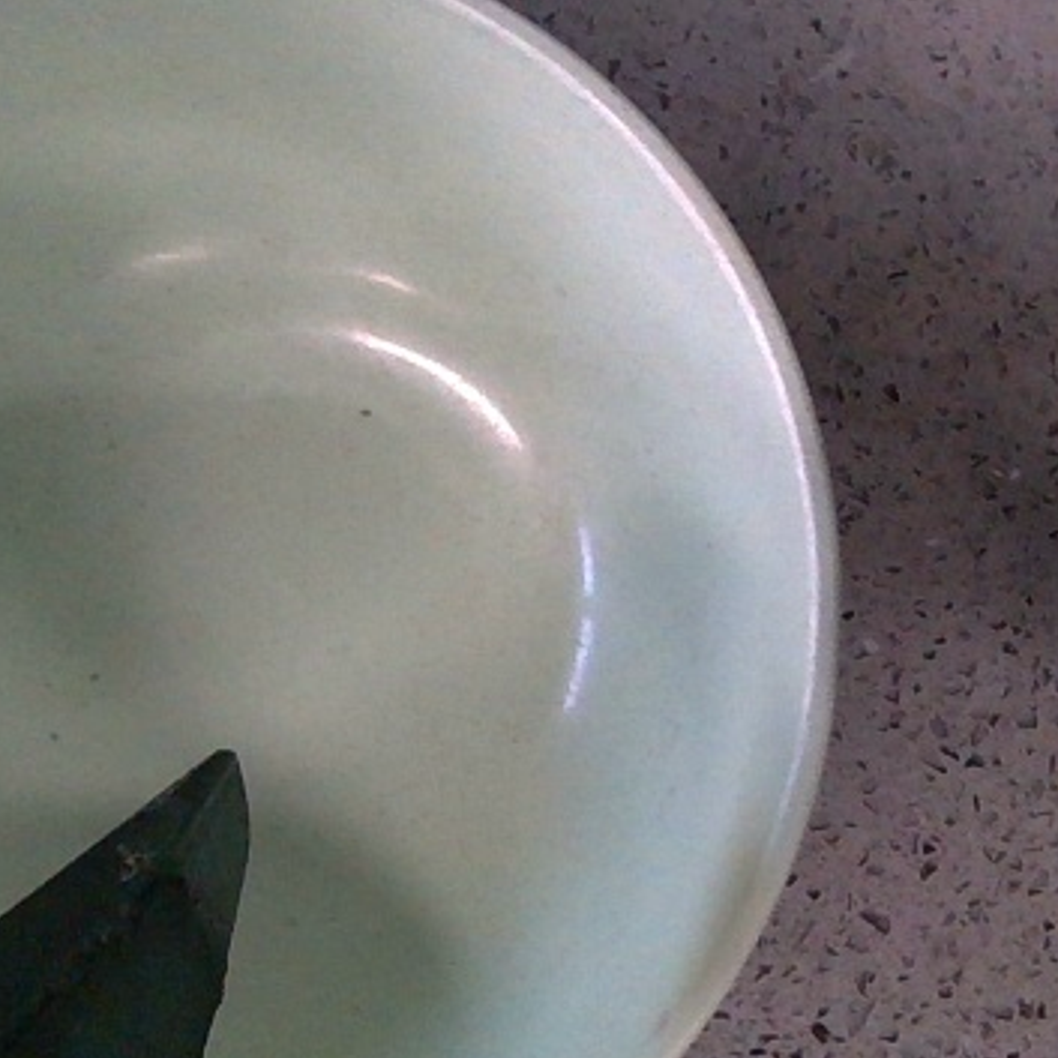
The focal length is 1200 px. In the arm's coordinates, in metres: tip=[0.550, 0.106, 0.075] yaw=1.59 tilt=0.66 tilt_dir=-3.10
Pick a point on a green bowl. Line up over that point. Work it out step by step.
Green bowl: at (202, 346)
Where the gripper would land: (693, 769)
Gap right in the image ≈ -0.064 m
Gap up in the image ≈ 0.053 m
Image right, in the arm's axes = (cos(yaw), sin(yaw)) = (cos(1.59), sin(1.59)) = (-0.019, 1.000)
Image up, in the arm's axes = (-sin(yaw), cos(yaw)) = (-1.000, -0.019)
Move = gap right × image right + gap up × image up = -0.064 × (-0.019, 1.000) + 0.053 × (-1.000, -0.019) = (-0.052, -0.065) m
Target = tip + move = (0.550, 0.106) + (-0.052, -0.065) = (0.498, 0.041) m
Distance to move = √((-0.052)² + (-0.065)²) = 0.083 m
Lined up to begin with (within 0.02 m)? 0.083 ≥ 0.02, so no
